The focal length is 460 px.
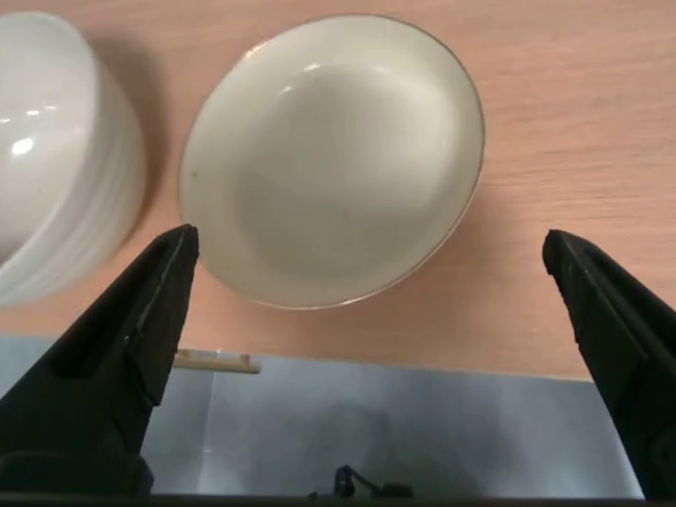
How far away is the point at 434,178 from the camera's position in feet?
0.65

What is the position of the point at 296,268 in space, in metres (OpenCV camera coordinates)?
(-0.019, 0.007, 0.212)

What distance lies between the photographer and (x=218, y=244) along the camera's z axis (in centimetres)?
21.7

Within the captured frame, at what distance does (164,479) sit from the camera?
0.91 metres

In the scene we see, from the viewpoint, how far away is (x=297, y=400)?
38.22 inches

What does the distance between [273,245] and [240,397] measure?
0.87 meters

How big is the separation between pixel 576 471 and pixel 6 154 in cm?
91.9

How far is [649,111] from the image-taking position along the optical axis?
0.589 ft

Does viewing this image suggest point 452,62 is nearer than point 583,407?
Yes

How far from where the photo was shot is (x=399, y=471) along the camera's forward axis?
0.89m

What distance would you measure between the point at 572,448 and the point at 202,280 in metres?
0.82

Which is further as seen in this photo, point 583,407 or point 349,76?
point 583,407

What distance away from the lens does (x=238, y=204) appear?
8.97 inches

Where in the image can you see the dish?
(335, 155)

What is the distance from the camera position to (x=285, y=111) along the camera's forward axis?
0.24 metres

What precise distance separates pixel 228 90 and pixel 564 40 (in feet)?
0.52

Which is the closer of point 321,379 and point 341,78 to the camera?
point 341,78

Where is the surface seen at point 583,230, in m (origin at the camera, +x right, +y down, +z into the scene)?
(0.095, -0.009, 0.178)
